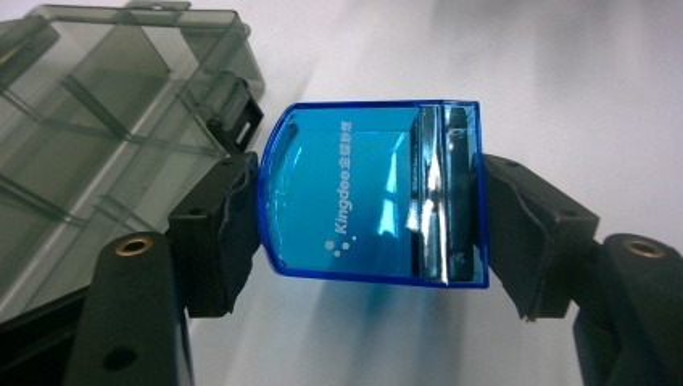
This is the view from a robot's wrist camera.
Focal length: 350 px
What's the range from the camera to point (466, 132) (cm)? 9.5 cm or so.
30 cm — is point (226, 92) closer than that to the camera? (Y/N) Y
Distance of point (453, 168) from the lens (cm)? Looks like 9.2 cm.
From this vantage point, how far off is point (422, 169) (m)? 0.093 m or so.
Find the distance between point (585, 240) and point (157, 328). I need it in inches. About 3.1 in apart.
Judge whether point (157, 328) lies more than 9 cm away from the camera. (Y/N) N
